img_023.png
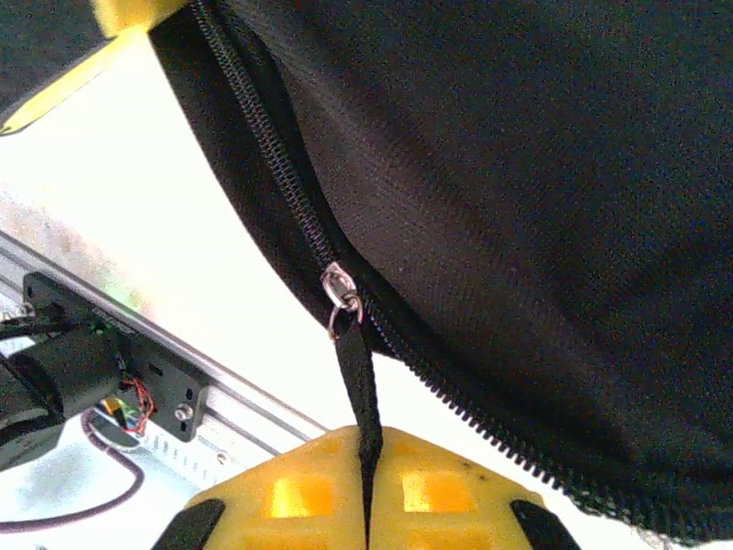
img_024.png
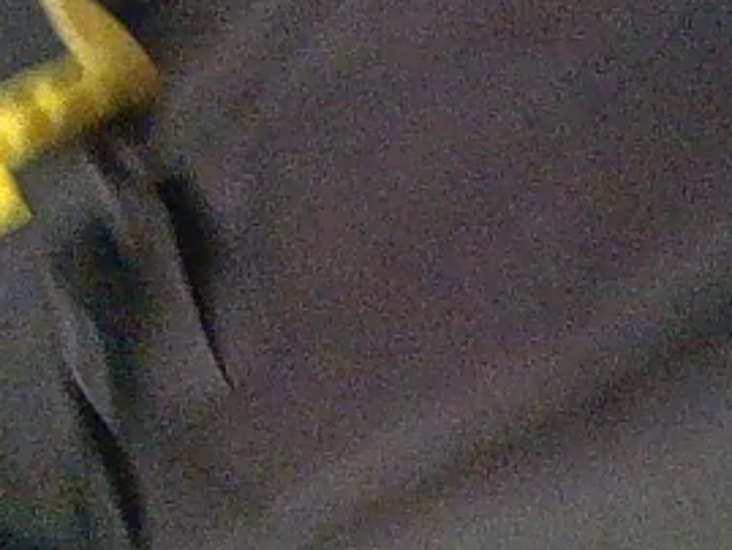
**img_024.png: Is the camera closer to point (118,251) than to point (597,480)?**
No

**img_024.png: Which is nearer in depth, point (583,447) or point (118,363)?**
Point (583,447)

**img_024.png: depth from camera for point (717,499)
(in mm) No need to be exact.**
Approximately 200 millimetres

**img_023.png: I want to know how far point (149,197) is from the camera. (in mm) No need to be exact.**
Approximately 318 millimetres

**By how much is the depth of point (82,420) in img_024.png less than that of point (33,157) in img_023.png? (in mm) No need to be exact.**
104 millimetres

